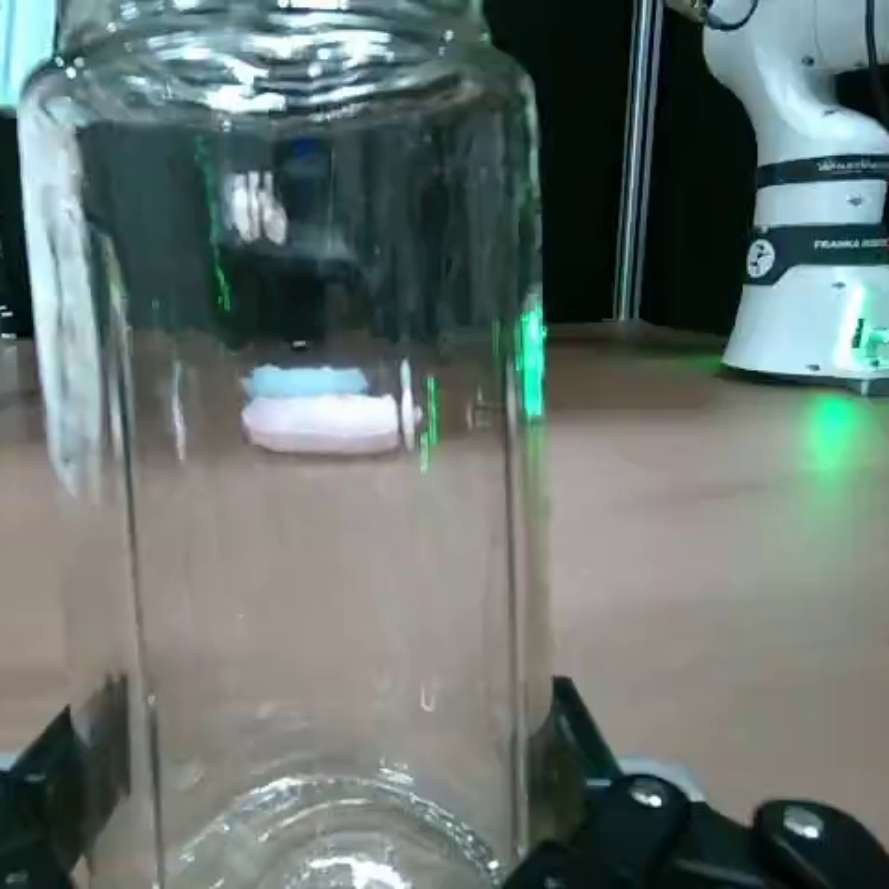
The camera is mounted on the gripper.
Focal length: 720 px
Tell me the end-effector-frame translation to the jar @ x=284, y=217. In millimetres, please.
left: 4, then up: 90, then back: 44
